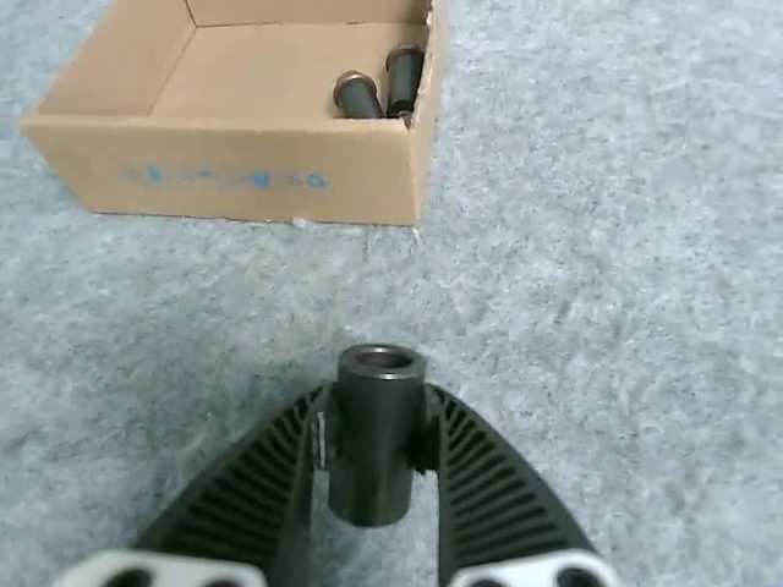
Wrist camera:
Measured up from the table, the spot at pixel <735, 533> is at zero millimetres.
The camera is one hundred seventy-three millimetres above the table.
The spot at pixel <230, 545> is ninety-two millimetres above the table.
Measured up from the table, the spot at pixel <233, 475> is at eighty-four millimetres.
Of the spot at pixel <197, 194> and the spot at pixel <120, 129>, the spot at pixel <120, 129> is higher.
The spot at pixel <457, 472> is seventy-three millimetres above the table.
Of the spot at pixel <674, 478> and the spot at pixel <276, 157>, the spot at pixel <276, 157> is higher.
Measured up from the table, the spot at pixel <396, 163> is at thirty-five millimetres.
